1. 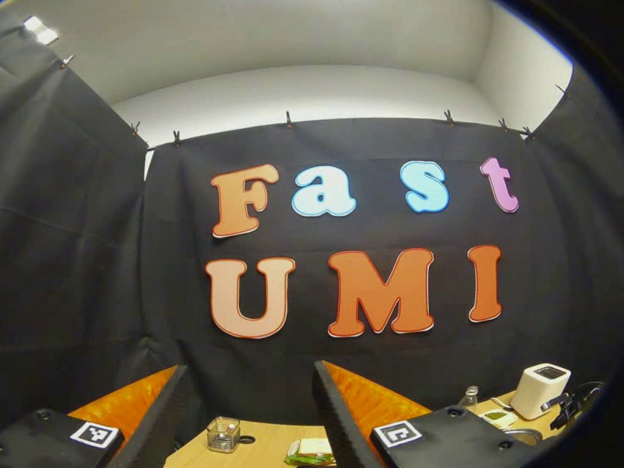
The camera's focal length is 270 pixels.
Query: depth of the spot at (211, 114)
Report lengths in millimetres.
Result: 1888 mm
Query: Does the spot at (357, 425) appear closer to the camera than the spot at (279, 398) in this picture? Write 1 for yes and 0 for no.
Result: 1
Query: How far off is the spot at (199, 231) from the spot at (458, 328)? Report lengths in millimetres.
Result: 981 mm
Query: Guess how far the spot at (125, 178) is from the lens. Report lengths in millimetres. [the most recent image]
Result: 809 mm
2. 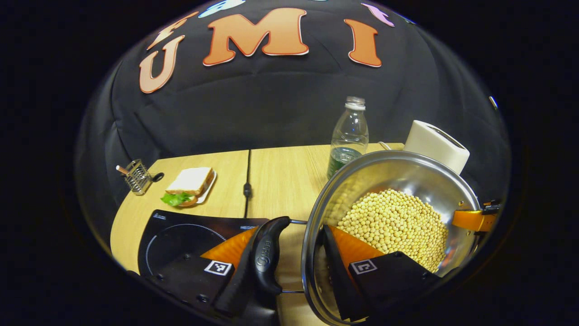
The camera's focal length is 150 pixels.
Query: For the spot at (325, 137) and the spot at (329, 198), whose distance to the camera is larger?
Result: the spot at (325, 137)
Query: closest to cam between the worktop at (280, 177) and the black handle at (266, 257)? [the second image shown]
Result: the black handle
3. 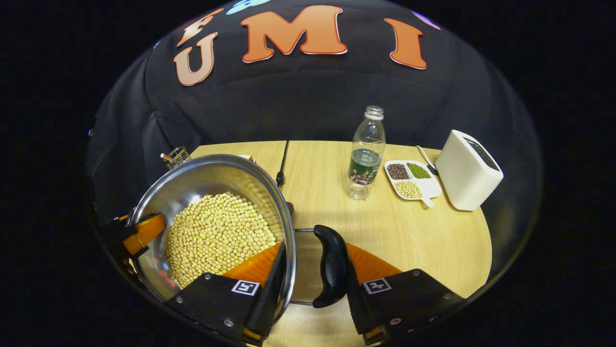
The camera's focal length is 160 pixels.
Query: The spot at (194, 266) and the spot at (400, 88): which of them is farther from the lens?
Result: the spot at (400, 88)
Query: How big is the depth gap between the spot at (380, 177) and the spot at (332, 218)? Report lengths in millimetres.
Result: 78 mm
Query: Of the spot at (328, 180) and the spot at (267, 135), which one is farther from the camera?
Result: the spot at (267, 135)
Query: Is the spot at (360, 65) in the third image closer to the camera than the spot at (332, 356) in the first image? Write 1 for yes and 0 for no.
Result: 1
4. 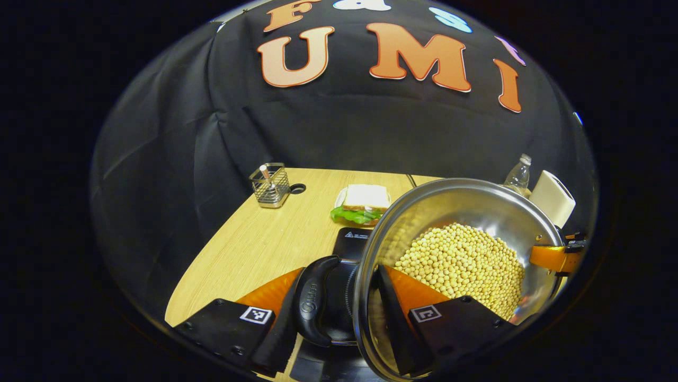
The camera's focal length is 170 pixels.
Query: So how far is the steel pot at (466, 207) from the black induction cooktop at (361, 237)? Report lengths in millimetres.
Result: 180 mm
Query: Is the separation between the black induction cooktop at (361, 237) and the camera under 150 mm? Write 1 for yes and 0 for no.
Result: 0
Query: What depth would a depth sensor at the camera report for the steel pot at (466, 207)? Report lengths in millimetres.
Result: 177 mm
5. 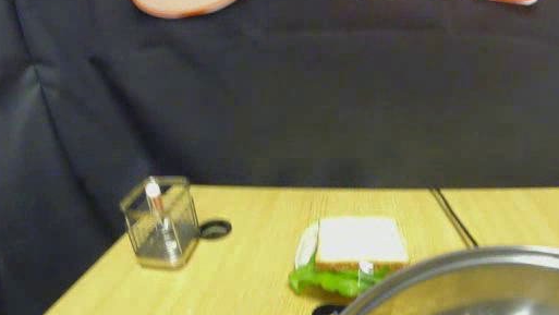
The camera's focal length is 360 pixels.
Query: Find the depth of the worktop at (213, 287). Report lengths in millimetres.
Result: 406 mm
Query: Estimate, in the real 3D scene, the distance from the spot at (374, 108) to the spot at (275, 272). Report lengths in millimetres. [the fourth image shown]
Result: 551 mm
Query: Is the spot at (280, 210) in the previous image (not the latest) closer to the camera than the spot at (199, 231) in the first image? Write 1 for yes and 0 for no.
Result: 1
